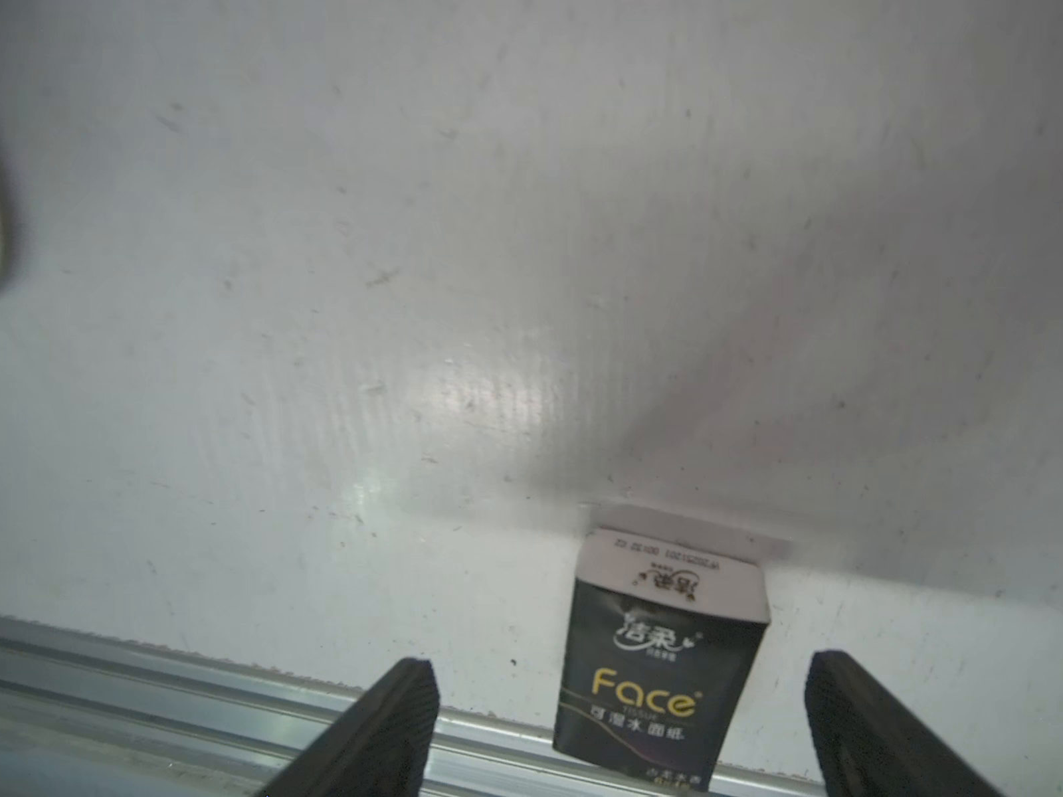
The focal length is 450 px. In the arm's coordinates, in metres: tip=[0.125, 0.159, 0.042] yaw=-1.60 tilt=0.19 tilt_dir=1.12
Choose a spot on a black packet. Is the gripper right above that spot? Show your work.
Black packet: pixel (668, 621)
Spot straight below the gripper: (606, 631)
Gap right in the image ~ 0.014 m
Gap up in the image ~ 0.004 m
Image right, in the arm's axes = (cos(yaw), sin(yaw)) = (cos(-1.60), sin(-1.60)) = (-0.029, -1.000)
Image up, in the arm's axes = (-sin(yaw), cos(yaw)) = (1.000, -0.029)
Move = gap right * image right + gap up * image up = 0.014 * (-0.029, -1.000) + 0.004 * (1.000, -0.029) = (0.004, -0.014) m
Goal = tip + move = (0.125, 0.159) + (0.004, -0.014) = (0.129, 0.145) m
Distance to move = sqrt(0.004**2 + (-0.014)**2) = 0.015 m
Lined up (within 0.02 m)? 0.015 < 0.02, so yes
